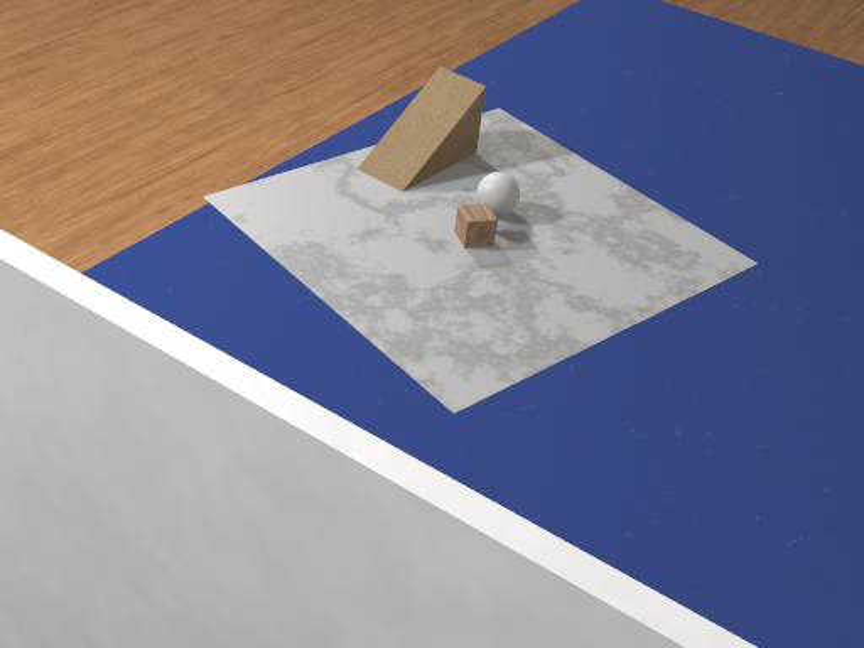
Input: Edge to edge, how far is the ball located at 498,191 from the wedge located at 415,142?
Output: 6.7 cm
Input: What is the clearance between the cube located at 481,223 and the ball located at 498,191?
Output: 1.5 cm
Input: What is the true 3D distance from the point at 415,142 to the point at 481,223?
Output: 15.7 cm
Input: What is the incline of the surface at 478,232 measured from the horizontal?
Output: 90°
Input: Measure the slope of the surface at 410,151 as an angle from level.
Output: 32°
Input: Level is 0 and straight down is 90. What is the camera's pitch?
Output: 37°
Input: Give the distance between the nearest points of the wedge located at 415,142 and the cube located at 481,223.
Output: 8.4 cm
